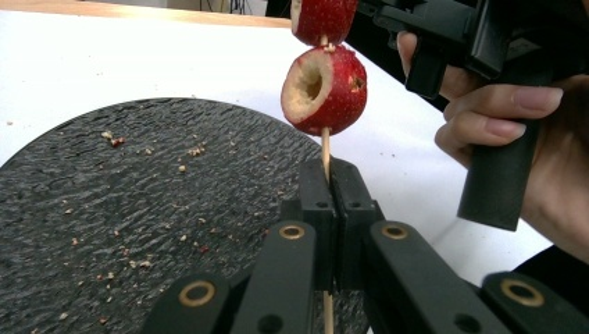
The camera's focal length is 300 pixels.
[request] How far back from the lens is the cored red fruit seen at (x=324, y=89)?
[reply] 8.2 centimetres.
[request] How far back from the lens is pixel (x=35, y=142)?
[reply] 16.3 centimetres.
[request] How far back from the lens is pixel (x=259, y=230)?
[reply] 18.6 centimetres.
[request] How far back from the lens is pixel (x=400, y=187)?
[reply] 28.2 centimetres.
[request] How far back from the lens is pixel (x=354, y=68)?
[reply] 8.3 centimetres.
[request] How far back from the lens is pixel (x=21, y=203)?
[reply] 14.1 centimetres.
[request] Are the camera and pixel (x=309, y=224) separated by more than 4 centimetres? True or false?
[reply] True.
